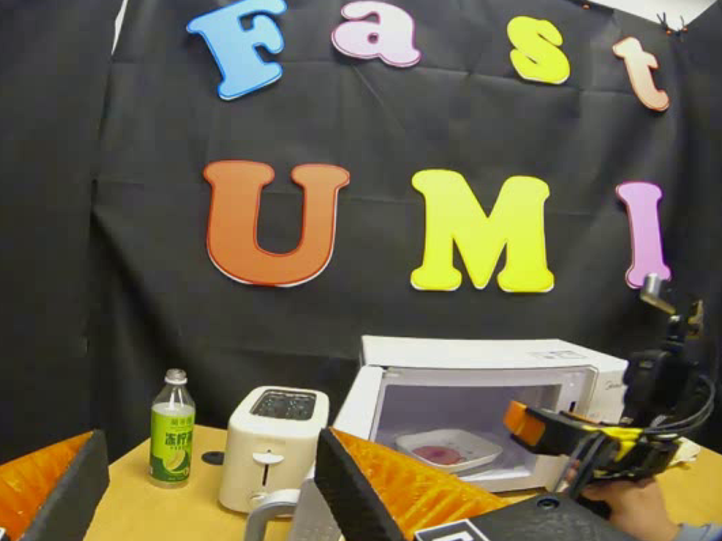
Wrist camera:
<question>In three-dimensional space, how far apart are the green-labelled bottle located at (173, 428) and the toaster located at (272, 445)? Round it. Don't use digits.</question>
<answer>fifteen centimetres</answer>
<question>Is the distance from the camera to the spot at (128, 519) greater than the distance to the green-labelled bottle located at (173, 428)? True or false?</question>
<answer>false</answer>
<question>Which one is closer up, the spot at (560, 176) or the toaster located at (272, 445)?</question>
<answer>the toaster located at (272, 445)</answer>
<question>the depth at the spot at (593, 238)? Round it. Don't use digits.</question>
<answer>ninety-six centimetres</answer>
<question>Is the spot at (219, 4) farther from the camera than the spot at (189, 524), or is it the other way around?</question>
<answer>the spot at (219, 4)</answer>
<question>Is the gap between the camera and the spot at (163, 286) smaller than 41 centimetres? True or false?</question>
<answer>false</answer>
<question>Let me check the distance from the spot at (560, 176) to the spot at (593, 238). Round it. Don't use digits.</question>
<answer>nineteen centimetres</answer>
